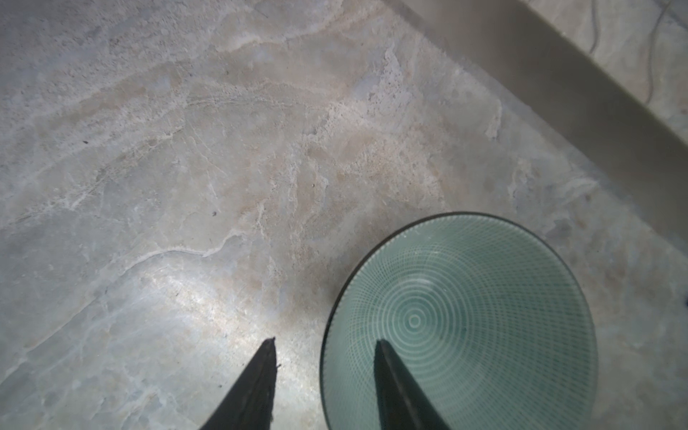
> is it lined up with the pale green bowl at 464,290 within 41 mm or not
No.
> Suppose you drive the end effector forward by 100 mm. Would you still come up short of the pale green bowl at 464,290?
No.
